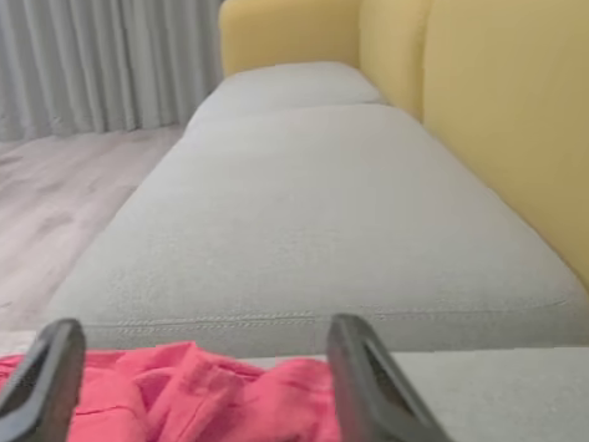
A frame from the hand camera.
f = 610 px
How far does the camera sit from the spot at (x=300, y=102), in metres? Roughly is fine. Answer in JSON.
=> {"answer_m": 1.66}
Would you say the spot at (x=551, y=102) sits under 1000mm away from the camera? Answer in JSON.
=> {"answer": true}
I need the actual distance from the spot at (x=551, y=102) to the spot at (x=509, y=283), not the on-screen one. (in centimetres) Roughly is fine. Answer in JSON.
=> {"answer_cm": 27}
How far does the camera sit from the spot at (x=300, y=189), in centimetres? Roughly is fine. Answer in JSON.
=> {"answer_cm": 83}
